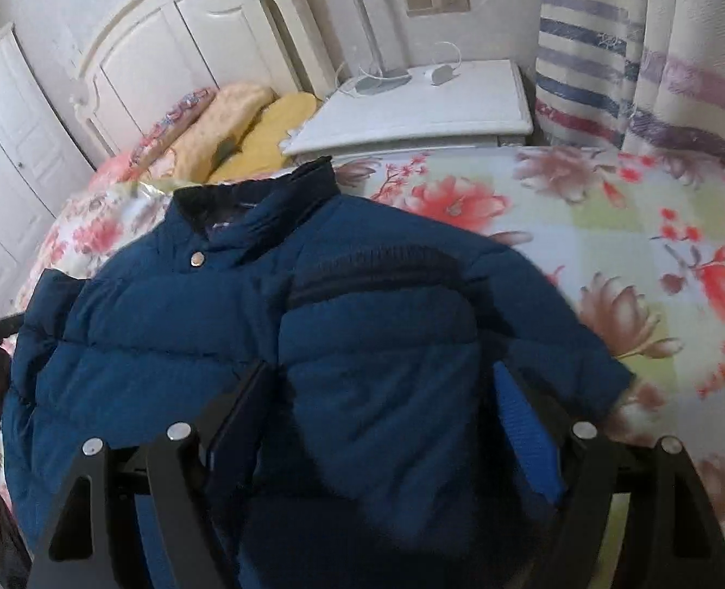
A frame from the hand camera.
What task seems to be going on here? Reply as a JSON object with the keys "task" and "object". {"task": "handling or folding clothing", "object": "blue quilted jacket"}
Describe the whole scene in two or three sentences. A dark blue quilted jacket lies spread out on a bed with a floral cover, and two dark gripper fingers reach in from the bottom of the view. Behind it are a cream headboard, some yellow and pinkish bedding, and a white nightstand with a white cable on top. A striped curtain hangs at the upper right.
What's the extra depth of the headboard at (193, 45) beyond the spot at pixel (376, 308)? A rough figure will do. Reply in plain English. The distance from the camera to the headboard at (193, 45) exceeds that to the spot at pixel (376, 308) by 70 centimeters.
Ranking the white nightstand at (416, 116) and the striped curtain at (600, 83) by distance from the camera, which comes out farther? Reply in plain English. Depth comparison of the white nightstand at (416, 116) and the striped curtain at (600, 83): the farther is the white nightstand.
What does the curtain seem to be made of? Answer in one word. Fabric
